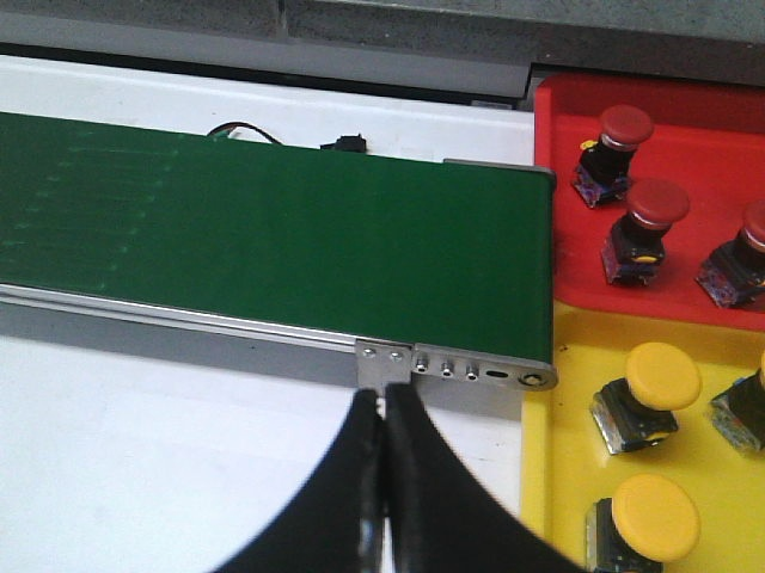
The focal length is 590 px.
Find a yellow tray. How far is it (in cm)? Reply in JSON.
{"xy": [569, 468], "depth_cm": 35.3}
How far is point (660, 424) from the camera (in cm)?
32.3
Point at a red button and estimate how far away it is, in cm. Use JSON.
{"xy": [628, 124], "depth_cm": 42.0}
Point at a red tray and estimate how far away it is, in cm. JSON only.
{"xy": [705, 146], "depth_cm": 51.8}
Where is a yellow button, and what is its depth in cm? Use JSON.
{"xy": [654, 513], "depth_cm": 26.6}
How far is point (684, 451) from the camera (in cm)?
35.7
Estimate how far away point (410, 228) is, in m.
0.377
